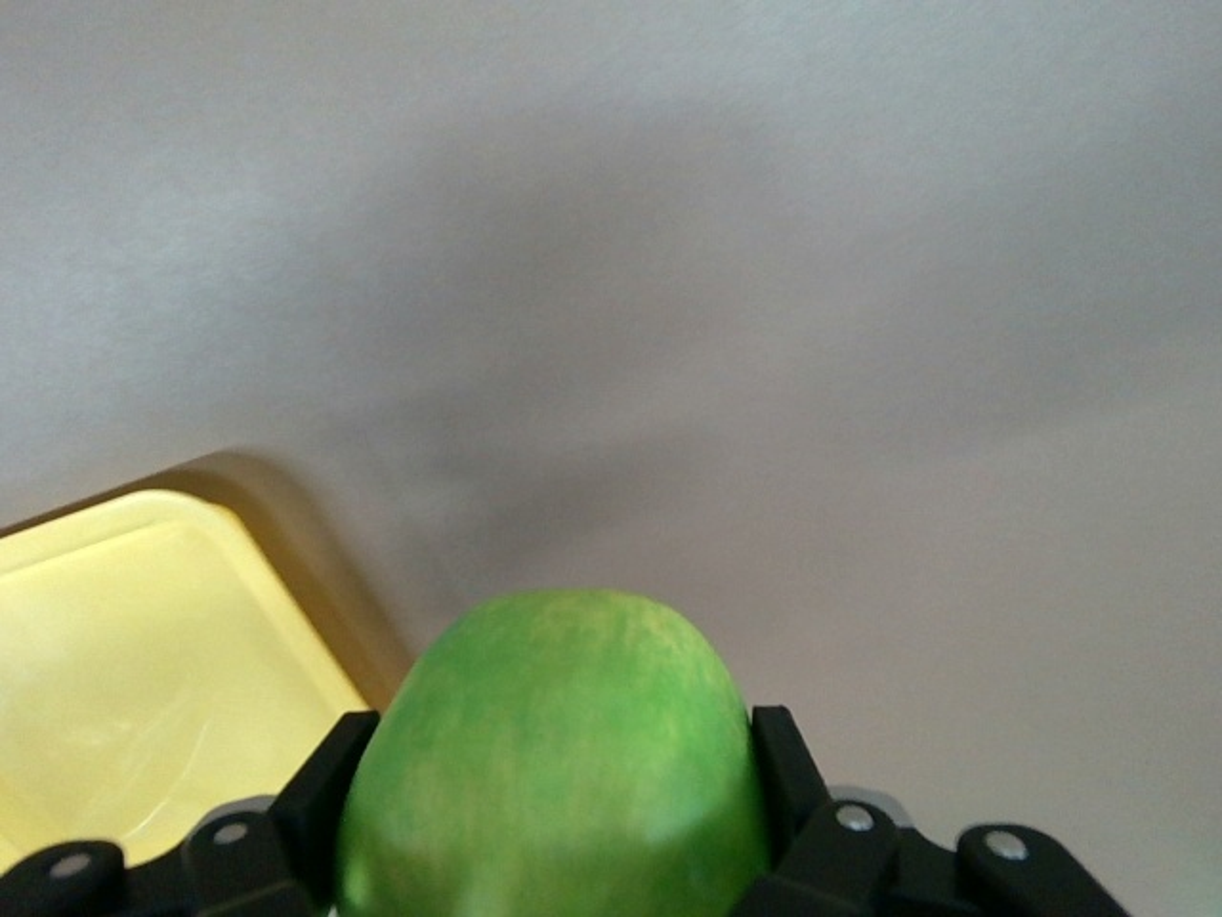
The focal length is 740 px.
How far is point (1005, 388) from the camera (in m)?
0.293
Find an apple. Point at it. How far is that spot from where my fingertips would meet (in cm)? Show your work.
Where the fingertips would meet: at (566, 730), depth ≈ 16.4 cm
Apple: at (558, 768), depth ≈ 10.6 cm
Forward = object depth - fingertip depth = 10.6 - 16.4 = -5.8 cm
Right of the fingertips ≈ 0.3 cm
Down from the fingertips ≈ -1.6 cm
Distance = √(forward² + right² + down²) = √((-5.8)² + 0.3² + (-1.6)²) = 6.0 cm
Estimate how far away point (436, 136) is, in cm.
26.5
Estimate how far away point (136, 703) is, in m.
0.407
